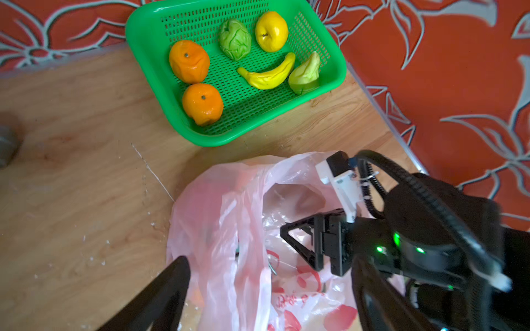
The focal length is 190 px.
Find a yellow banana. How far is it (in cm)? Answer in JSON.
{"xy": [269, 76], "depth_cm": 41.5}
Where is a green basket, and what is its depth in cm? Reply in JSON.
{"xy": [137, 37], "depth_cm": 29.7}
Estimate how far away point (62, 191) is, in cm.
29.5
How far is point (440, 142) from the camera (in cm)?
51.7
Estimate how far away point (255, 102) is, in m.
0.425
